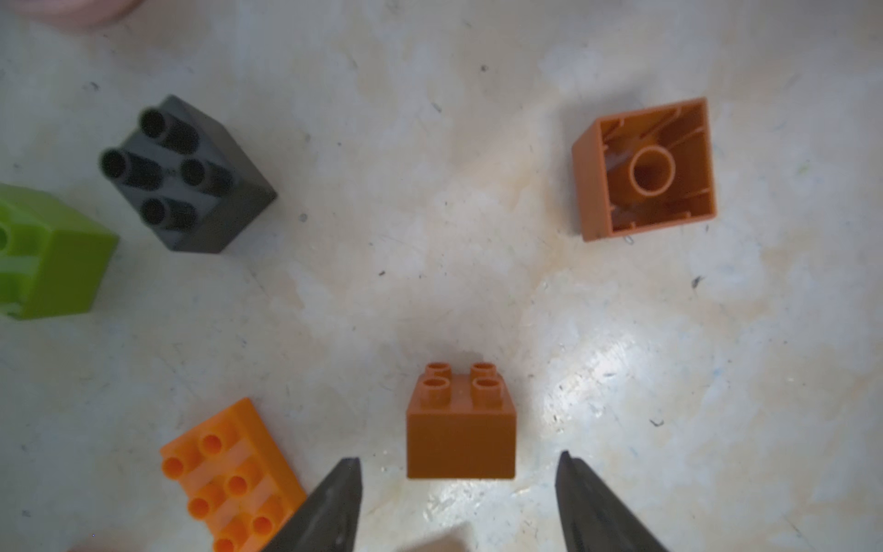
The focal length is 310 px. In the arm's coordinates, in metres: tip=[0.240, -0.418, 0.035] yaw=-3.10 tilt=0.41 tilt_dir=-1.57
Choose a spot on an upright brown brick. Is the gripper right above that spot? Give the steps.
Upright brown brick: at (461, 430)
Spot straight below the gripper: (451, 436)
Error right in the image ≈ 0.003 m
Error up in the image ≈ 0.017 m
Image right, in the arm's axes = (cos(yaw), sin(yaw)) = (cos(-3.10), sin(-3.10)) = (-0.999, -0.042)
Image up, in the arm's axes = (-sin(yaw), cos(yaw)) = (0.042, -0.999)
Move = error right × image right + error up × image up = 0.003 × (-0.999, -0.042) + 0.017 × (0.042, -0.999) = (-0.002, -0.017) m
Goal = tip + move = (0.240, -0.418) + (-0.002, -0.017) = (0.238, -0.435) m
Length of the move = √((-0.002)² + (-0.017)²) = 0.017 m
Lined up (within 0.02 m)? 0.017 < 0.02, so yes
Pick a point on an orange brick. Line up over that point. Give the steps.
Orange brick: at (230, 478)
Spot straight below the gripper: (451, 436)
Error right in the image ≈ -0.074 m
Error up in the image ≈ -0.008 m
Image right, in the arm's axes = (cos(yaw), sin(yaw)) = (cos(-3.10), sin(-3.10)) = (-0.999, -0.042)
Image up, in the arm's axes = (-sin(yaw), cos(yaw)) = (0.042, -0.999)
Move = error right × image right + error up × image up = -0.074 × (-0.999, -0.042) + (-0.008) × (0.042, -0.999) = (0.074, 0.011) m
Goal = tip + move = (0.240, -0.418) + (0.074, 0.011) = (0.314, -0.407) m
Length of the move = √(0.074² + 0.011²) = 0.075 m
Lined up before moving (within 0.02 m)? 0.075 ≥ 0.02, so no
